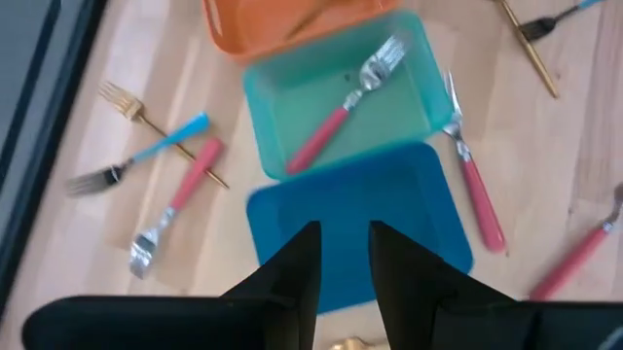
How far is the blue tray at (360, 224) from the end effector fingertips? My estimate: 24.4 cm.
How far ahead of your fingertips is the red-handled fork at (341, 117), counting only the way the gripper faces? Approx. 26.2 cm.
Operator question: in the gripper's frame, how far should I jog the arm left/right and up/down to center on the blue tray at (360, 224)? Move the gripper 4.0 cm right and 11.1 cm down.
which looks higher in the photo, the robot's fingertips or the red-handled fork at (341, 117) The red-handled fork at (341, 117) is higher in the photo.
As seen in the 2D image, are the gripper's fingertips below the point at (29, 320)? No.
